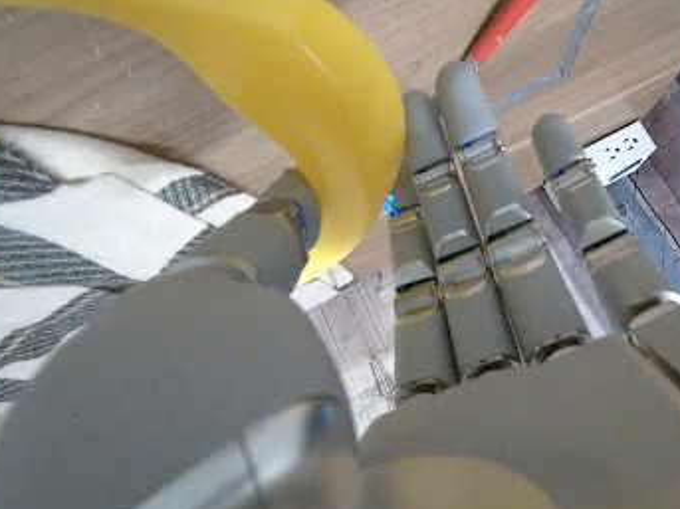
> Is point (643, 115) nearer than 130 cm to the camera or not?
yes
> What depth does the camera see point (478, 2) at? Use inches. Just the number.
10.6
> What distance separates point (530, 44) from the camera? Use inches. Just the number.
12.7
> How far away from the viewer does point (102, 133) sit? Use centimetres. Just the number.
25.5
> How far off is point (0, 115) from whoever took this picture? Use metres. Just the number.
0.228
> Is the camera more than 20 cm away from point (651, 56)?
yes
